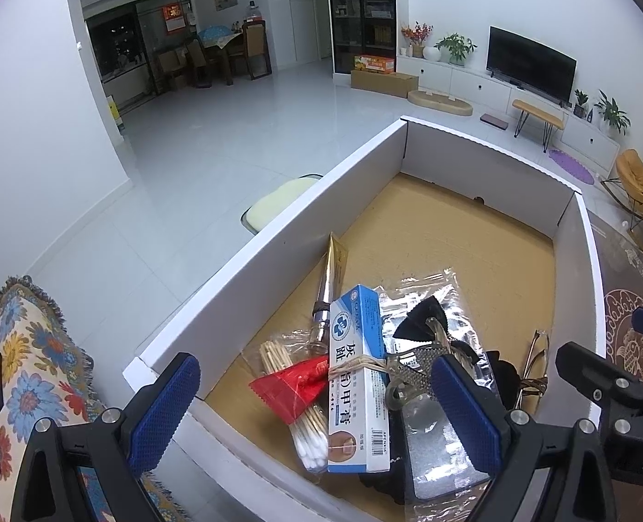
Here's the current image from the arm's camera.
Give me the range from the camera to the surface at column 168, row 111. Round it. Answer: 285 centimetres
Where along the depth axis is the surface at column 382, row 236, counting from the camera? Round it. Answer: 37 centimetres
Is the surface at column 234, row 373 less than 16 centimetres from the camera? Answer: no
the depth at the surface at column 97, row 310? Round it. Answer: 101 centimetres
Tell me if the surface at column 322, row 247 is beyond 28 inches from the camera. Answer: no
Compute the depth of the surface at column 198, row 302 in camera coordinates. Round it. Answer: 19 centimetres
